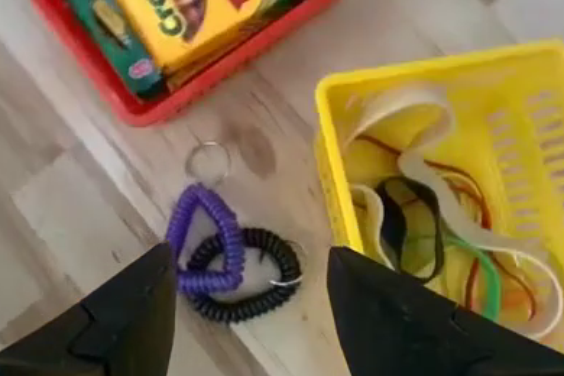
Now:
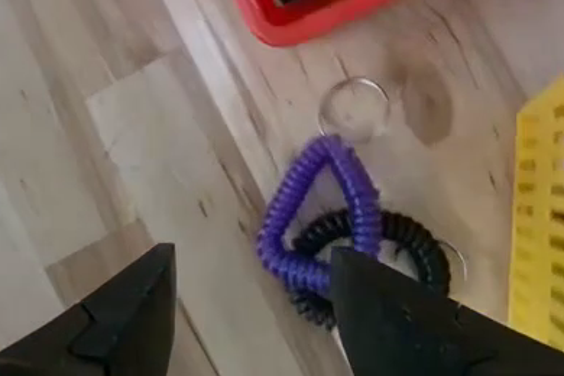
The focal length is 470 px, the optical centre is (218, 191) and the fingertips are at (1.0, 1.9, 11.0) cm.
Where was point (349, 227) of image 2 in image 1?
[222, 245]
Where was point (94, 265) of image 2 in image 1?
[36, 321]
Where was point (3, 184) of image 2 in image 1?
out of view
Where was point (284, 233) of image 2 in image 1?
[178, 259]
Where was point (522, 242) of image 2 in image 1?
[335, 226]
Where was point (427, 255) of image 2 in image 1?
[278, 252]
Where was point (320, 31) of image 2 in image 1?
[169, 111]
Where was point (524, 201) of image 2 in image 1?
[328, 200]
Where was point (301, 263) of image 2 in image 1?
[199, 277]
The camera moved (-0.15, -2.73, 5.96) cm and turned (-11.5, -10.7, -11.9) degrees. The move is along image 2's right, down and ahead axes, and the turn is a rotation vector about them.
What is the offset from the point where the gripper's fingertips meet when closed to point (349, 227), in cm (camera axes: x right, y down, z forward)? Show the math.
Same point in image 1: (222, 245)
Lens distortion: small
With the camera's turn undone = (222, 245) rotated by (11.5, 10.7, 11.9) degrees = (309, 160)
Parallax in y = 160 − 227 = -67 px
Pixels from centre = 160 − 191 = -31 px
Depth = (focal length × move down − pixels from centre × move ahead) ÷ parallax = (470 × (-2.73) − (-31) × 5.96) ÷ (-67) = (-1283.1 − (-184.76)) ÷ (-67) = -1098.34 ÷ (-67) = 16.4 cm
Right of the camera = (x − centre x) × depth ÷ focal length = (349 − 218) × 16.4 ÷ 470 = 4.6 cm
Down from the camera = (y − centre y) × depth ÷ focal length = (227 − 191) × 16.4 ÷ 470 = 1.3 cm
From the fingertips = (right, down, depth) − fingertips = (4.6, 1.3, 16.4) − (1.0, 1.9, 11.0) = (3.6, -0.6, 5.4) cm
Between the fingers? no
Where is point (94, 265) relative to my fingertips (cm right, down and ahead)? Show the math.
Same point in image 1: (36, 321)
Lens distortion: small
With the camera's turn undone = (36, 321) rotated by (11.5, 10.7, 11.9) degrees = (123, 192)
Parallax in y = 192 − 265 = -73 px
Pixels from centre = 192 − 191 = 1 px
Depth = (focal length × move down − pixels from centre × move ahead) ÷ parallax = (470 × (-2.73) − 1 × 5.96) ÷ (-73) = (-1283.1 − 5.96) ÷ (-73) = -1289.06 ÷ (-73) = 17.7 cm
Right of the camera = (x − centre x) × depth ÷ focal length = (94 − 218) × 17.7 ÷ 470 = -4.7 cm
Down from the camera = (y − centre y) × depth ÷ focal length = (265 − 191) × 17.7 ÷ 470 = 2.8 cm
From the fingertips = (right, down, depth) − fingertips = (-4.7, 2.8, 17.7) − (1.0, 1.9, 11.0) = (-5.7, 0.9, 6.7) cm
Between the fingers? no
